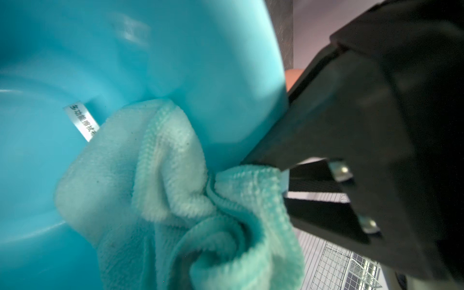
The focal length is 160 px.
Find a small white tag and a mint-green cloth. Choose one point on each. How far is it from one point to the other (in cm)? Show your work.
Small white tag: pixel (81, 122), depth ≈ 13.6 cm
Mint-green cloth: pixel (119, 181), depth ≈ 10.6 cm
Gap across the image ≈ 6.5 cm
Depth gap = 13.6 − 10.6 = 3.0 cm
Straight-line distance = √(gap across the image² + depth gap²) = √(6.5² + 3.0²) = 7.2 cm
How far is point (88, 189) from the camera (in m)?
0.105
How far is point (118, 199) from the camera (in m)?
0.106
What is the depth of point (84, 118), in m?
0.136
